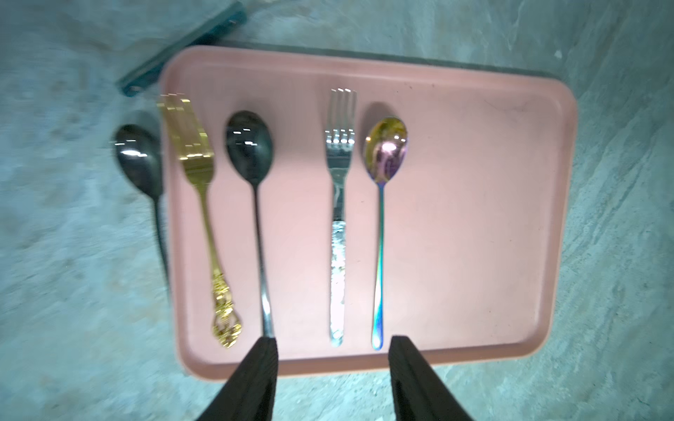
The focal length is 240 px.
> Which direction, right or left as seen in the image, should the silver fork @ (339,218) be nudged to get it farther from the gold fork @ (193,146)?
right
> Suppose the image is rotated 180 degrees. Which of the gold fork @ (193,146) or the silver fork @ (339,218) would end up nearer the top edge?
the silver fork
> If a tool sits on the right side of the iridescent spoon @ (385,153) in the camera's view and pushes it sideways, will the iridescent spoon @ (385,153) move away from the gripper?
no
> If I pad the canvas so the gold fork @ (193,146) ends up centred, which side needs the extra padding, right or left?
left
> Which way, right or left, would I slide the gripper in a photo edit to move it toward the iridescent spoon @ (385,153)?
right
